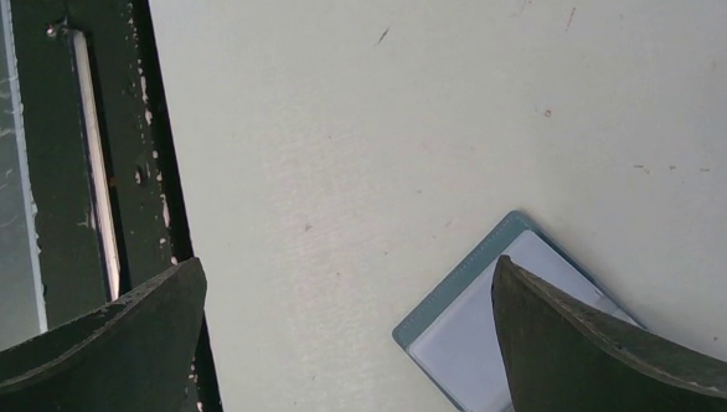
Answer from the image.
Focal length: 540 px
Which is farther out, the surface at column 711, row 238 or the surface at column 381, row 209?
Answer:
the surface at column 381, row 209
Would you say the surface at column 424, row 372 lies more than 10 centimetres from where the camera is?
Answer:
yes
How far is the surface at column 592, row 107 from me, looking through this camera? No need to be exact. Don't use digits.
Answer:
thirty-one centimetres
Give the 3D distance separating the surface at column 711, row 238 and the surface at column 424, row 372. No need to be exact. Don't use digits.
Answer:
seventeen centimetres
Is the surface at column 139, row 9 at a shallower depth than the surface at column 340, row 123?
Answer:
no
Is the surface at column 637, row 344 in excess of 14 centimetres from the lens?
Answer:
no
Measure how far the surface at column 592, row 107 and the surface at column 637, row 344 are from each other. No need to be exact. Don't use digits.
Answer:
twenty-five centimetres
